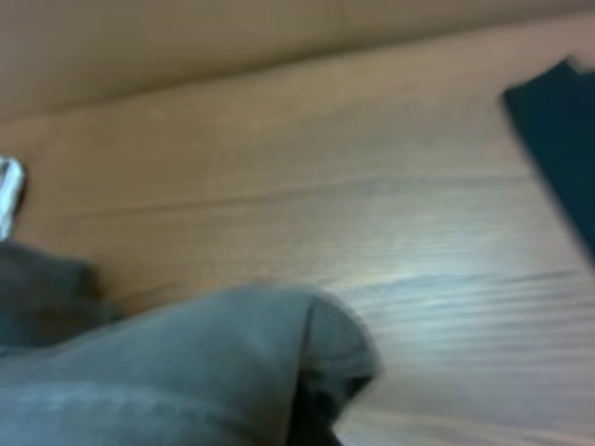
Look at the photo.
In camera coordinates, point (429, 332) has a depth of 391 mm.
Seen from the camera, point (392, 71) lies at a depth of 477 mm.
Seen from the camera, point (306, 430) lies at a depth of 61 mm.
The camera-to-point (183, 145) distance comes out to 523 mm.
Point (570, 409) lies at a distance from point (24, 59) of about 655 mm.
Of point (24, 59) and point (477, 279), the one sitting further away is point (24, 59).
